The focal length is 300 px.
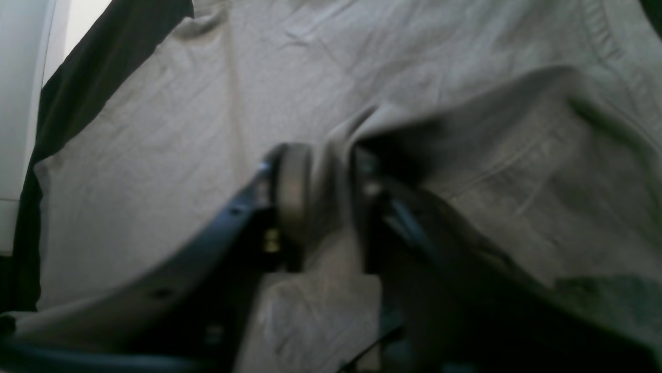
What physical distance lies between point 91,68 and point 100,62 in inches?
1.14

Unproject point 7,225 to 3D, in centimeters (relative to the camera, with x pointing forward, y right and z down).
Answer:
(52.4, -59.2, 7.2)

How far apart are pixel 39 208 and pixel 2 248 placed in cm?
13.1

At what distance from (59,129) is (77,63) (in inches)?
4.38

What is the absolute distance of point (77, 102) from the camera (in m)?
0.454

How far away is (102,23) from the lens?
1.449 ft

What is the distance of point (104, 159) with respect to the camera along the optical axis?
1.296 ft

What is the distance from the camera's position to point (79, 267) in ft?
1.290

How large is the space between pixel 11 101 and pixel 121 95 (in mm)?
385

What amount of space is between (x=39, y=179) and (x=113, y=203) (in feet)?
0.838

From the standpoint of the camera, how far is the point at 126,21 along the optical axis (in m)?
0.406

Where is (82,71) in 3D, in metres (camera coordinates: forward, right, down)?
(0.457, -0.389, -0.180)

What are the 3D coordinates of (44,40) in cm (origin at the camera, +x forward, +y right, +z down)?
(62.2, -61.6, -31.4)

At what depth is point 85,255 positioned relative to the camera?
1.272 ft

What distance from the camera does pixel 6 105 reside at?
0.554m

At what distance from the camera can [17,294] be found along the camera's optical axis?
0.490 meters

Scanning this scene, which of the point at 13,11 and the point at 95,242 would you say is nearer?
the point at 95,242

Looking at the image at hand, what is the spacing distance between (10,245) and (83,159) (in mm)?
284

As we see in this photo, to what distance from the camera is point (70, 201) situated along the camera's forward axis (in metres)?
0.430
